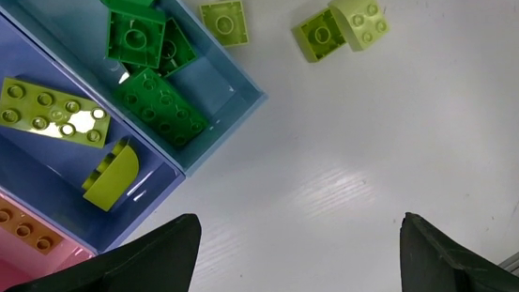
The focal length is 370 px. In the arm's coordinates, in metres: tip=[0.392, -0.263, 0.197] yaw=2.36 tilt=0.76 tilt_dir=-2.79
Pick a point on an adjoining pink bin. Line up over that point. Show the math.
Adjoining pink bin: pixel (23, 264)
Spot straight below the gripper: (215, 160)
Error right in the picture ≈ -0.148 m
Error up in the picture ≈ -0.072 m
Picture right, in the arm's axes = (cos(yaw), sin(yaw)) = (cos(2.36), sin(2.36)) = (-0.710, 0.704)
Picture up, in the arm's axes = (-sin(yaw), cos(yaw)) = (-0.704, -0.710)
Move = error right × picture right + error up × picture up = -0.148 × (-0.710, 0.704) + (-0.072) × (-0.704, -0.710) = (0.156, -0.053) m
Goal = tip + move = (0.392, -0.263) + (0.156, -0.053) = (0.548, -0.316) m
Length of the move = √(0.156² + (-0.053)²) = 0.165 m
Lined up before the move (within 0.02 m)? 0.165 ≥ 0.02, so no
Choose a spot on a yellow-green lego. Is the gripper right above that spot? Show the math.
Yellow-green lego: pixel (109, 181)
Spot straight below the gripper: (215, 160)
Error right in the picture ≈ -0.080 m
Error up in the picture ≈ -0.006 m
Picture right, in the arm's axes = (cos(yaw), sin(yaw)) = (cos(2.36), sin(2.36)) = (-0.710, 0.704)
Picture up, in the arm's axes = (-sin(yaw), cos(yaw)) = (-0.704, -0.710)
Move = error right × picture right + error up × picture up = -0.080 × (-0.710, 0.704) + (-0.006) × (-0.704, -0.710) = (0.061, -0.052) m
Goal = tip + move = (0.392, -0.263) + (0.061, -0.052) = (0.453, -0.315) m
Length of the move = √(0.061² + (-0.052)²) = 0.080 m
Lined up (within 0.02 m)? 0.080 ≥ 0.02, so no
